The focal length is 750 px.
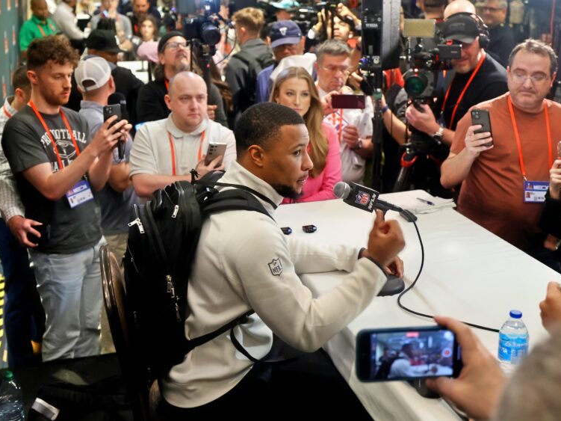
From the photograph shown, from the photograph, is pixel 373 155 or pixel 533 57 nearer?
pixel 533 57

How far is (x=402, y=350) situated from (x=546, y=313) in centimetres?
51

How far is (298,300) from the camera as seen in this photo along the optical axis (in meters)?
2.09

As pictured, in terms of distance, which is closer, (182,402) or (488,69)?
(182,402)

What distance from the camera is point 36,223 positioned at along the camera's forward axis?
3273mm

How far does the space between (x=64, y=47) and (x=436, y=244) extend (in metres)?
1.82

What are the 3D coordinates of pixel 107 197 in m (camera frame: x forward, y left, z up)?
(4.12, 0.94, 0.07)

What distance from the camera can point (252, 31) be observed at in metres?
6.21

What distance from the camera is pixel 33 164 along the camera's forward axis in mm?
3248

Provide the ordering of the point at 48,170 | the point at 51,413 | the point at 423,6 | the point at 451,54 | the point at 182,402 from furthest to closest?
the point at 423,6 > the point at 451,54 > the point at 48,170 > the point at 51,413 > the point at 182,402

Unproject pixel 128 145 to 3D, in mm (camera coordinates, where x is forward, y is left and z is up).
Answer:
(4150, 833, 357)

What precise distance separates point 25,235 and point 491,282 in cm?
196

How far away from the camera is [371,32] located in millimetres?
4098

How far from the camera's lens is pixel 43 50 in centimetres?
327

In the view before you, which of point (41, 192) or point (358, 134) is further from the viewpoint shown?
point (358, 134)

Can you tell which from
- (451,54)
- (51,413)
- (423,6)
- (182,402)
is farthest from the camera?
(423,6)

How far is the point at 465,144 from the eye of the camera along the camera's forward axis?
347 cm

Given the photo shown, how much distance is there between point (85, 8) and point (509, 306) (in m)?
9.45

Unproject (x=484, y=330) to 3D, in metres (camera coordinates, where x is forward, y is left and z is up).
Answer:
(2.21, -0.61, -0.36)

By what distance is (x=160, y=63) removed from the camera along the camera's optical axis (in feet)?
16.6

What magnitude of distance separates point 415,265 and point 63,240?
1.60 m

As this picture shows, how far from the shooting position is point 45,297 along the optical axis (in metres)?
3.45

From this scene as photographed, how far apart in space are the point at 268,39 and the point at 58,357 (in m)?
4.52
